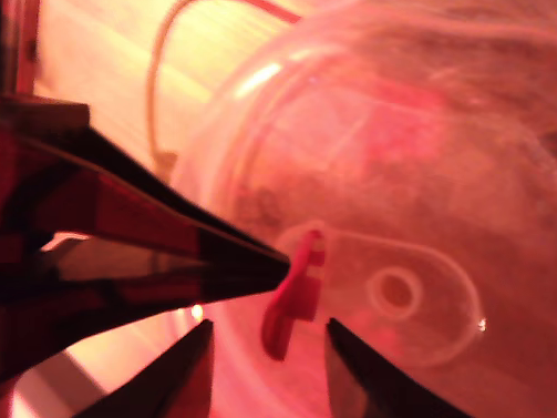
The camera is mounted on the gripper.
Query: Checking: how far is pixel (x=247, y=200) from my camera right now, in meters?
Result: 0.218 meters
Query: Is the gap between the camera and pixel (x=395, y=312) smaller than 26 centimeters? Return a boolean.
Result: true
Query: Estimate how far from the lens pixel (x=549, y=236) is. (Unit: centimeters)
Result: 16.4 centimeters
